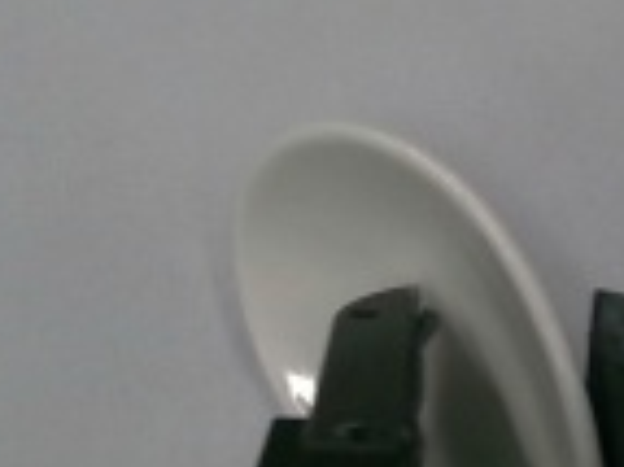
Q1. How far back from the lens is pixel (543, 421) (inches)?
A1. 3.2 inches

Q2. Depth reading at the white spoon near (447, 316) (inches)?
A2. 3.6 inches

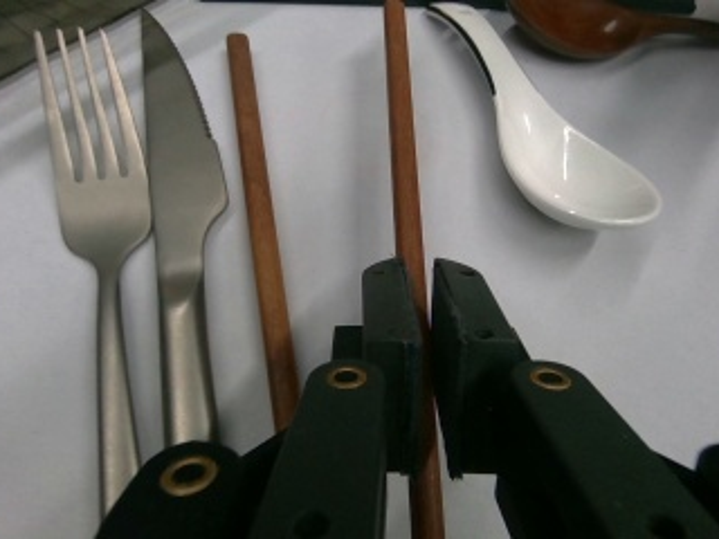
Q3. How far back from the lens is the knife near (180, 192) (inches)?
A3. 5.6 inches

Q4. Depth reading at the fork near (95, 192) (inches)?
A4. 5.4 inches

